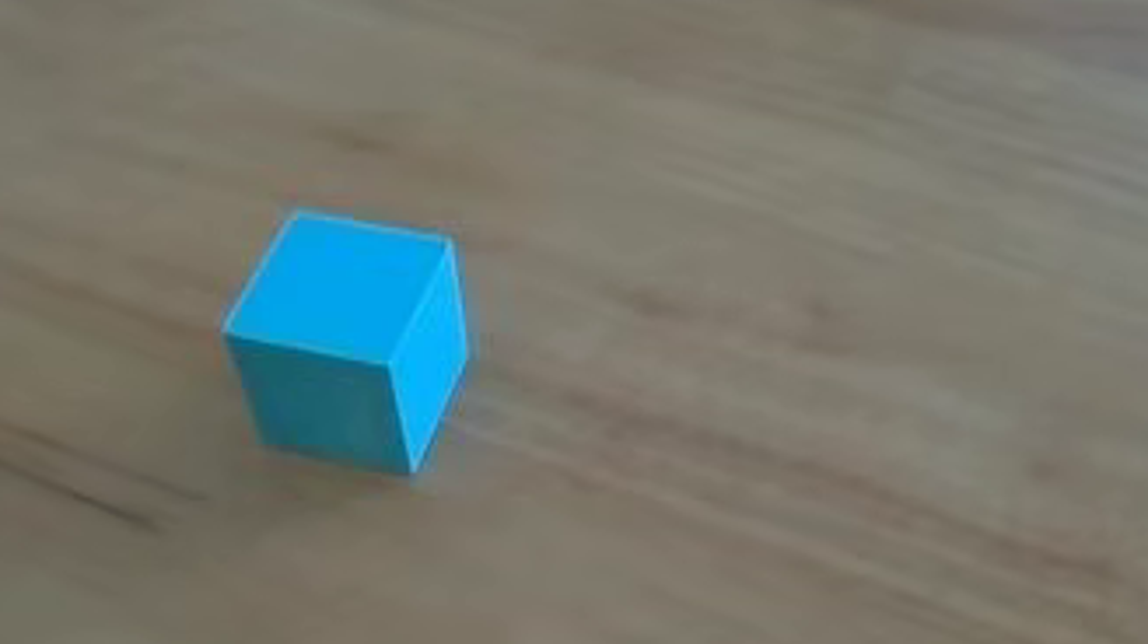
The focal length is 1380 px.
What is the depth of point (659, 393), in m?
0.25
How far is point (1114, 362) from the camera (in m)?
0.26
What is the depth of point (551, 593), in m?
0.23
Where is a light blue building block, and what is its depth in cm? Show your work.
Position in the image: (348, 348)
Opposite edges: (322, 457), (369, 224)
Apparent size = √((369 - 322)² + (457 - 224)²) = 238 px
Real size ≈ 4.2 cm
Depth = focal length · real size / apparent size = 1380 · 4.2 / 238 = 24.4 cm
